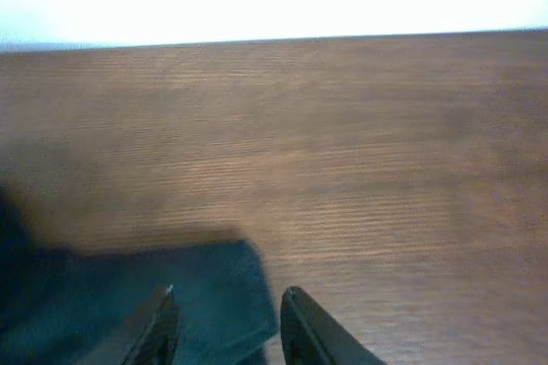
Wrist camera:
(1) What left-right shift would put the TCP in line with the black fabric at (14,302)?
Solution: 4.2 inches left
(2) How far above or below the gripper's pointing line does the black fabric sit in the in-hand camera?
Solution: 2.0 inches down
(3) What's the forward offset of the black fabric from the fingertips along the tool axis?
Solution: about 2.0 inches
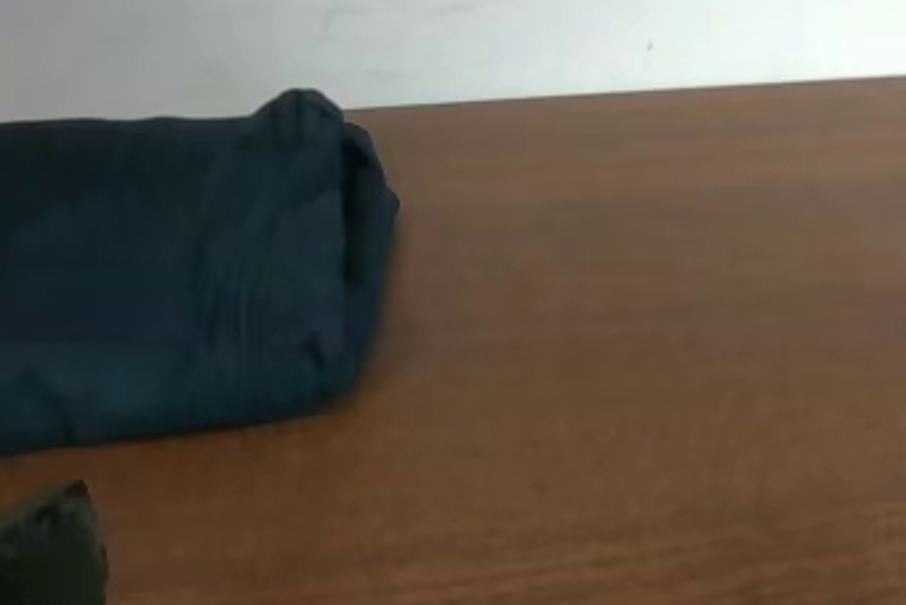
(4) What left-right shift would put the TCP in line with the black fabric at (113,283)?
Solution: 7.0 inches left
(5) What's the forward offset of the black fabric from the fingertips along the tool axis?
Solution: about 9.9 inches
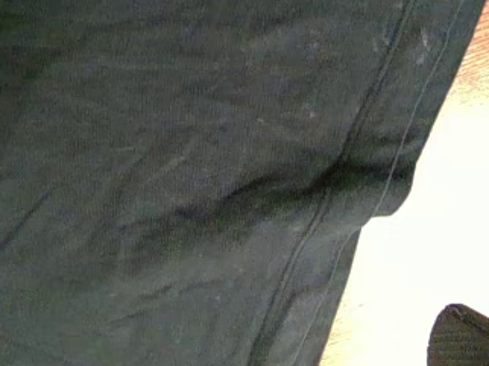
(6) What left-right shift would put the TCP in line with the black fabric at (87,81)?
Solution: 2.1 inches left
(7) What's the forward offset of the black fabric at (87,81) from the fingertips along the tool axis?
Solution: about 5.9 inches
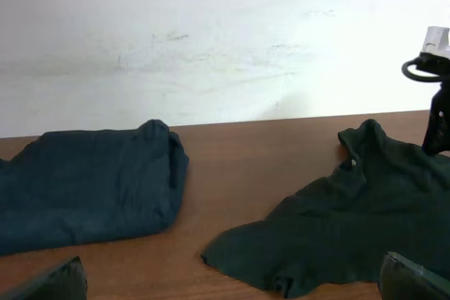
(8) What left-right shift would put the TCP in line with the black fabric at (89,189)?
Solution: 7.0 inches left
(9) What's the forward offset of the black fabric at (89,189) from the fingertips along the tool axis?
Solution: about 9.7 inches
